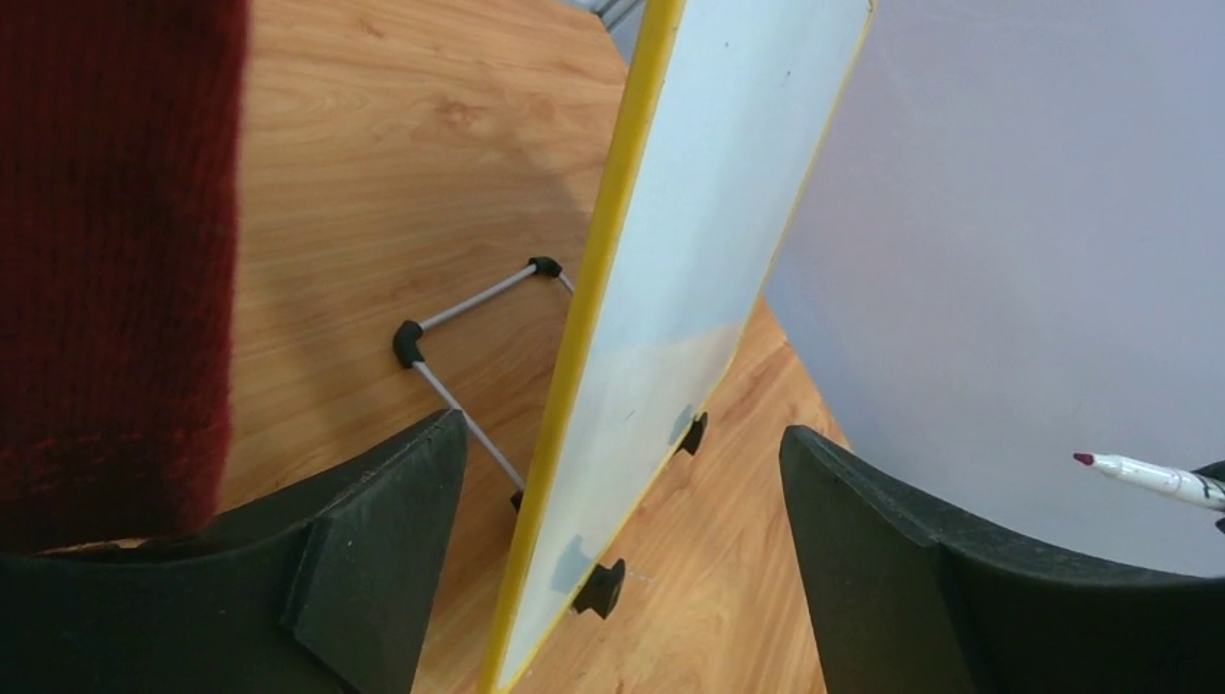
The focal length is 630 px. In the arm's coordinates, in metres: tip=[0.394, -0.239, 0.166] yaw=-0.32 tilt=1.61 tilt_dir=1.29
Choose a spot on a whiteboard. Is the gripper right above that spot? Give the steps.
Whiteboard: at (733, 90)
Spot straight below the gripper: (548, 473)
Gap right in the image ≈ -0.012 m, after correcting for the viewing angle (in raw pixels, the point is right of the landing spot)
Gap up in the image ≈ 0.081 m
Image right, in the arm's axes = (cos(yaw), sin(yaw)) = (cos(-0.32), sin(-0.32)) = (0.949, -0.315)
Image up, in the arm's axes = (-sin(yaw), cos(yaw)) = (0.315, 0.949)
Move = gap right × image right + gap up × image up = -0.012 × (0.949, -0.315) + 0.081 × (0.315, 0.949) = (0.014, 0.081) m
Target = tip + move = (0.394, -0.239) + (0.014, 0.081) = (0.408, -0.158) m
Length of the move = √(0.014² + 0.081²) = 0.082 m
Lined up (within 0.02 m)? 0.082 ≥ 0.02, so no
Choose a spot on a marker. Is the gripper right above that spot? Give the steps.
Marker: at (1176, 483)
Spot straight below the gripper: (548, 473)
Gap right in the image ≈ 0.162 m
Gap up in the image ≈ 0.020 m
Image right, in the arm's axes = (cos(yaw), sin(yaw)) = (cos(-0.32), sin(-0.32)) = (0.949, -0.315)
Image up, in the arm's axes = (-sin(yaw), cos(yaw)) = (0.315, 0.949)
Move = gap right × image right + gap up × image up = 0.162 × (0.949, -0.315) + 0.020 × (0.315, 0.949) = (0.160, -0.032) m
Target = tip + move = (0.394, -0.239) + (0.160, -0.032) = (0.554, -0.271) m
Length of the move = √(0.160² + (-0.032)²) = 0.163 m
Lined up (within 0.02 m)? 0.163 ≥ 0.02, so no
